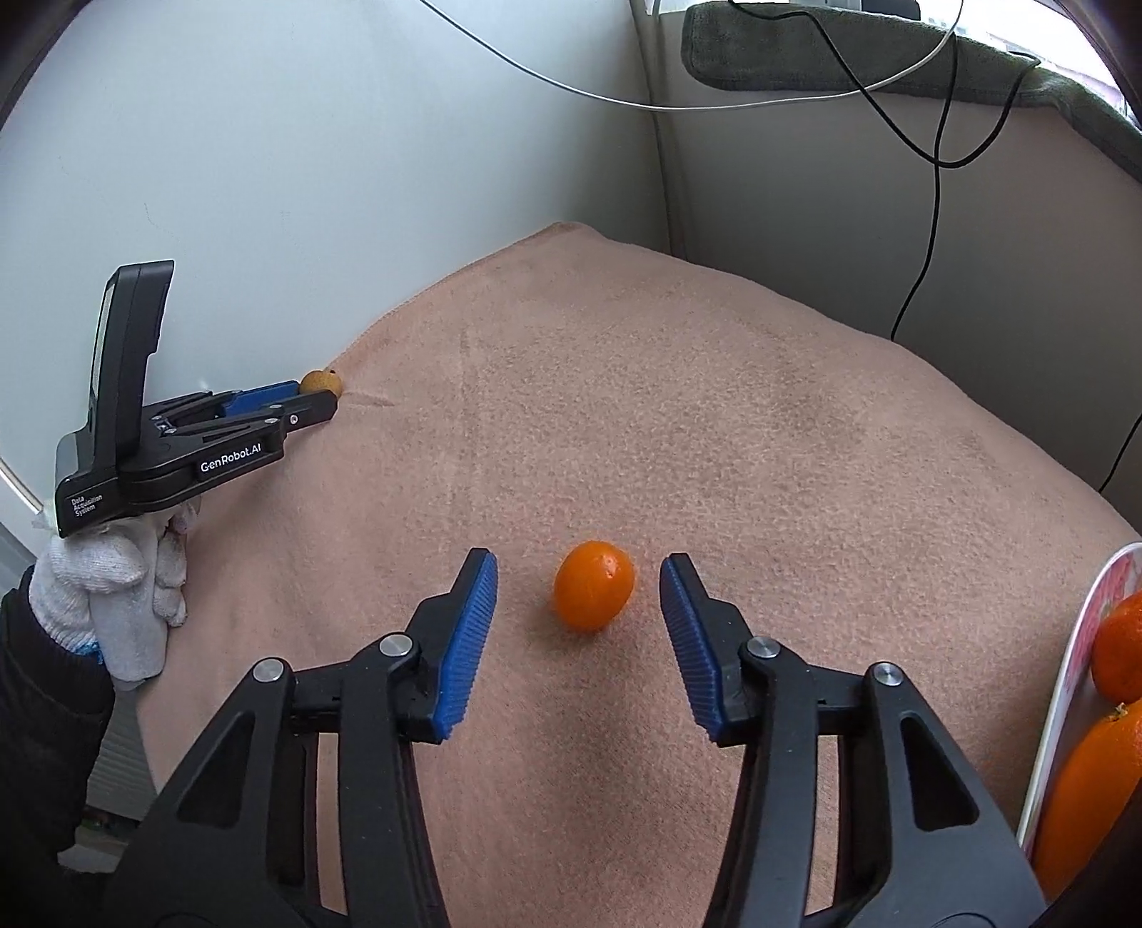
(1) Sweeping your eyes across the image from right to left, which do you reach first, the small orange kumquat near (594, 584) or the brown fruit near (322, 383)?
Solution: The small orange kumquat
(2) If a wiper moved leftward across the whole photo, which would it pass later, the small orange kumquat near (594, 584) or the brown fruit near (322, 383)?
Solution: The brown fruit
(3) If a function returns true when its first argument is farther from the camera, does `check(the small orange kumquat near (594, 584), the brown fruit near (322, 383))` return true?
Solution: No
